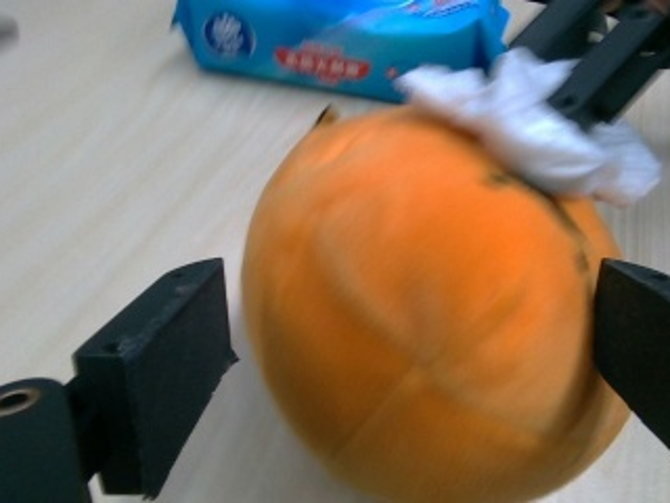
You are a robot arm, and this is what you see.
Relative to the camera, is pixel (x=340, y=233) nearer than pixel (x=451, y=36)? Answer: Yes.
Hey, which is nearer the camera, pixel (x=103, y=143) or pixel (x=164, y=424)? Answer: Pixel (x=164, y=424).
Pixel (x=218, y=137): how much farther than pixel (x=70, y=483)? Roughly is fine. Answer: Roughly 0.23 m.
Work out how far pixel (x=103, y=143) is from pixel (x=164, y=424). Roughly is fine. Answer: Roughly 0.25 m.
